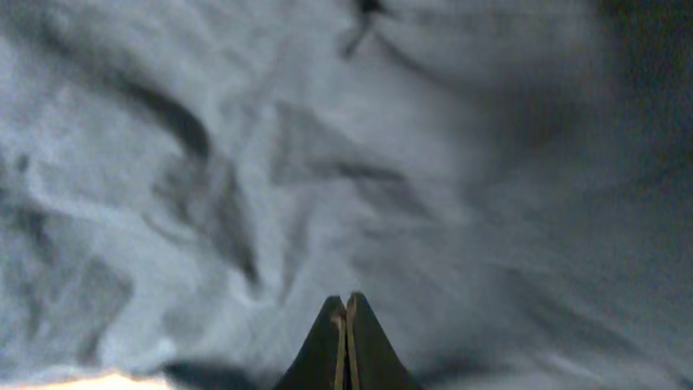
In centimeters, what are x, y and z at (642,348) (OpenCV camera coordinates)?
(14.8, 7.6, 17.2)

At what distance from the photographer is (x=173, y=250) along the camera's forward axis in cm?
21.9

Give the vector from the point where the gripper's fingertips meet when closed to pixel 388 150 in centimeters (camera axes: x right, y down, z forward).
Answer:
(2.4, -5.8, 9.2)

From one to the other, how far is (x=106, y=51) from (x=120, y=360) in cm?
20.1

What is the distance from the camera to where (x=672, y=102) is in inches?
6.27

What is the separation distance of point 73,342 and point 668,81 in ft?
1.245

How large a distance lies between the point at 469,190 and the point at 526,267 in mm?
49

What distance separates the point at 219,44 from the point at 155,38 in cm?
4.2

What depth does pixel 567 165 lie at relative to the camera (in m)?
0.170

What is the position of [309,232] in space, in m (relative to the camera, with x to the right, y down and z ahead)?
(-0.019, 0.022, 0.200)

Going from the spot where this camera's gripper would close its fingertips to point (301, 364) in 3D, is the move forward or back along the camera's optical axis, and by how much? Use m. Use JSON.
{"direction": "back", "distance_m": 0.035}

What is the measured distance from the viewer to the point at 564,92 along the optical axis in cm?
16.7

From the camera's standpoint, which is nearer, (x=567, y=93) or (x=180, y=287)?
(x=567, y=93)

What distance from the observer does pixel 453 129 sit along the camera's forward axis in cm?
17.9

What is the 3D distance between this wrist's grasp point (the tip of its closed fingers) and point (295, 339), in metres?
0.128

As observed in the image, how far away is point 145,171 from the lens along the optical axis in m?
0.217

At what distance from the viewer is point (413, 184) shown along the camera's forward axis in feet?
0.610

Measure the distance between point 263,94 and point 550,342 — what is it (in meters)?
0.202

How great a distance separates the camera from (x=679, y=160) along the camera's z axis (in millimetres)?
161

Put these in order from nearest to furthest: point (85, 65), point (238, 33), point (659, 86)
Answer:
1. point (659, 86)
2. point (238, 33)
3. point (85, 65)

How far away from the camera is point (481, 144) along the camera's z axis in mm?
177

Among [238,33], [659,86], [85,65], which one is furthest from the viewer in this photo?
[85,65]

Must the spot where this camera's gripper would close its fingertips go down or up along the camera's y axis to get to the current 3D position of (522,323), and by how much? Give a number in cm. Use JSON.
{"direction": "down", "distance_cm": 3.3}

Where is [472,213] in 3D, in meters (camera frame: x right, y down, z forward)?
(0.067, 0.011, 0.181)

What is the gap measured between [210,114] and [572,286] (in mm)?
216

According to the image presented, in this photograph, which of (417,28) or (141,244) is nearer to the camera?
(417,28)
